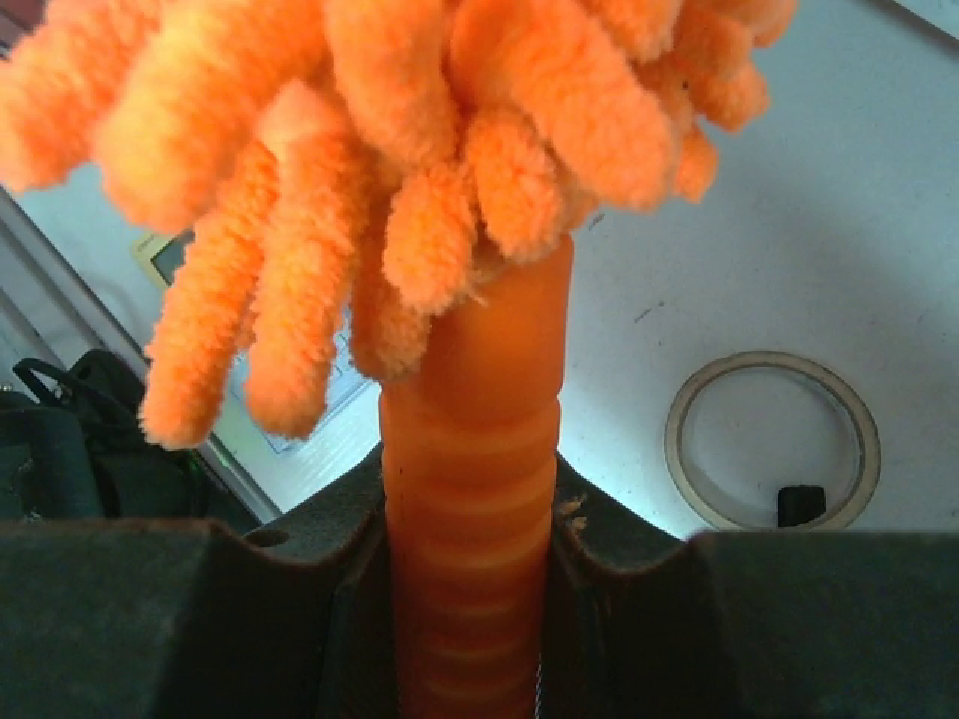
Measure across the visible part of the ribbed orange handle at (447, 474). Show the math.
Real size ≈ 2.4 cm
Endpoints: (384, 470), (553, 482)
Apparent size = sqrt((553 - 384)^2 + (482 - 470)^2) = 169 px
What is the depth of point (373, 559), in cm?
7.4
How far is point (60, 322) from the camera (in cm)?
37.5
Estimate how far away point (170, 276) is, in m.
0.347
